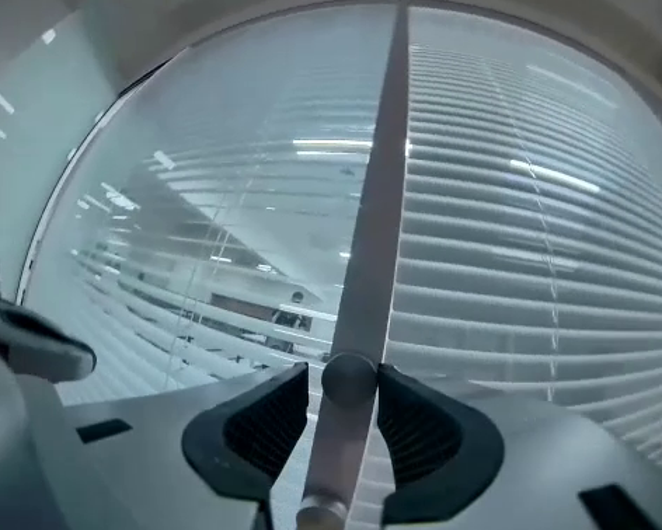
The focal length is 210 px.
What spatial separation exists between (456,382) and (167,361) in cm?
25.1

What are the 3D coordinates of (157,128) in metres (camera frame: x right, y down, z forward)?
(-0.354, -0.275, 0.312)

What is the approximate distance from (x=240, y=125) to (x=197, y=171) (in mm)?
84

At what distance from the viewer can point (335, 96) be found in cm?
21.4

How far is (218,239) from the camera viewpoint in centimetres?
19.9

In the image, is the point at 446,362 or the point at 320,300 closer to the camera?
the point at 446,362

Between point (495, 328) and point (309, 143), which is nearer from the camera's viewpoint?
point (495, 328)

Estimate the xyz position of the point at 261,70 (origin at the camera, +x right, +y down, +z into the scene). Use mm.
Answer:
(-123, -338, 279)

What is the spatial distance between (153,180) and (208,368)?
0.292m

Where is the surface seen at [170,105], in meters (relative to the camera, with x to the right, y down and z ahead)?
(-0.360, -0.350, 0.334)

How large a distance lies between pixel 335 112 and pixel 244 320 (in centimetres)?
23.2

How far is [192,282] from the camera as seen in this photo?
0.191 meters

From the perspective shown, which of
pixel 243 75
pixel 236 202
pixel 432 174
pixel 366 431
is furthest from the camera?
pixel 243 75

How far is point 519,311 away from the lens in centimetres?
11.3

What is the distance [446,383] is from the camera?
114 mm

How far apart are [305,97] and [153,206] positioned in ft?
0.826

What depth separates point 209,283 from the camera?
186 mm

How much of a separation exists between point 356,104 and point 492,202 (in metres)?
0.176

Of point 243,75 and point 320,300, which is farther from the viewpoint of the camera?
point 243,75

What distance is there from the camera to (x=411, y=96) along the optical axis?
18.2cm

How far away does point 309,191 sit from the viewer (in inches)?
7.23

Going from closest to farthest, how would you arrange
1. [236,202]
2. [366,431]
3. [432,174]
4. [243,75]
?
[366,431]
[432,174]
[236,202]
[243,75]

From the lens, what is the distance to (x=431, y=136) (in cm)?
16.5
